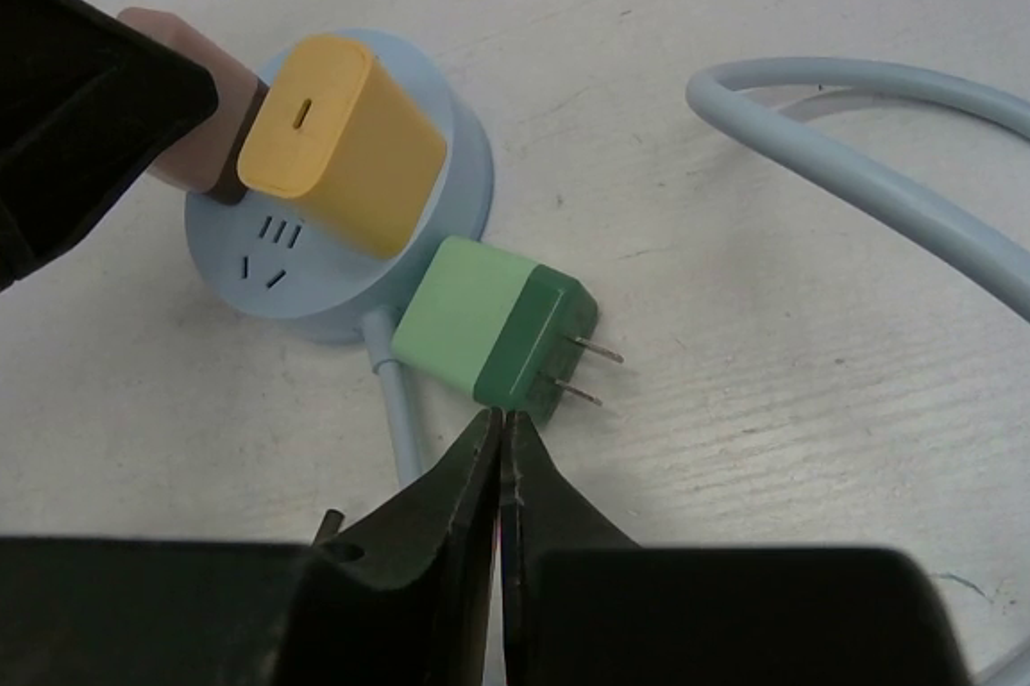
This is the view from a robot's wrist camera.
**If a text caption were centered exactly between the yellow plug at (x=342, y=145) and the green plug at (x=498, y=324), on which side of the caption would the yellow plug at (x=342, y=145) be: left or right?
1. right
2. left**
2.

**Is the yellow plug at (x=342, y=145)'s pixel x-coordinate greater than half the image width?
1. yes
2. no**
2.

